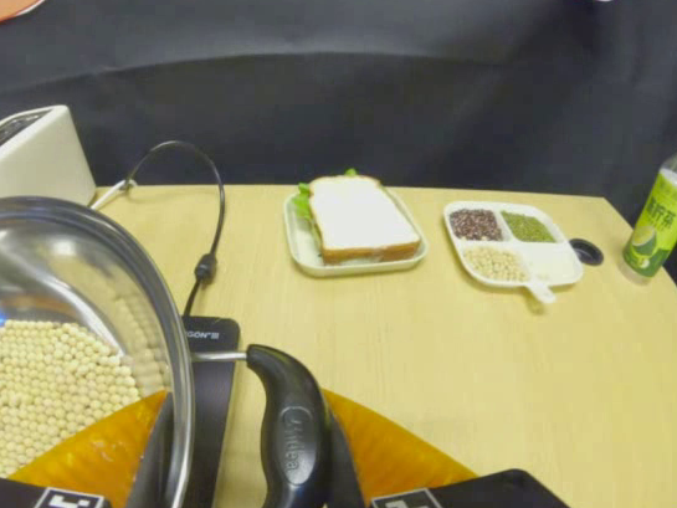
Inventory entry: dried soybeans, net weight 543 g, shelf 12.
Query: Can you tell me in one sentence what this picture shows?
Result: A gripper with orange fingers is at a black-handled pan of pale round beans over a light wooden table, with a sandwich on a tray, a divided dish of beans and a green-labelled bottle further back.
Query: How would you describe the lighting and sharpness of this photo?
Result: Brightly lit, slightly soft
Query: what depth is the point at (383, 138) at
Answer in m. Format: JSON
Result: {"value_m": 0.647}
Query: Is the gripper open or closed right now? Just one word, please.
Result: Open
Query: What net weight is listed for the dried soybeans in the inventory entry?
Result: 543 g
